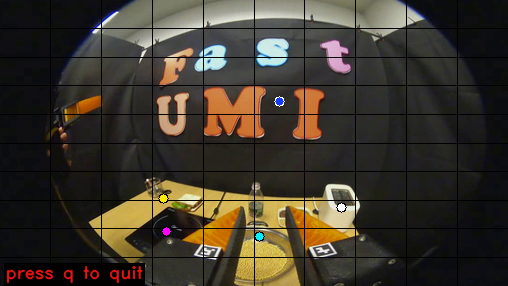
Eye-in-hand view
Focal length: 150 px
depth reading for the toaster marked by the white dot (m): 0.393
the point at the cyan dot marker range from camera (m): 0.409
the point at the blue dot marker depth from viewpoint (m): 0.688
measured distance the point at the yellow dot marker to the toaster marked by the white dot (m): 0.803
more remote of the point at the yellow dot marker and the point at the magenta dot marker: point at the yellow dot marker
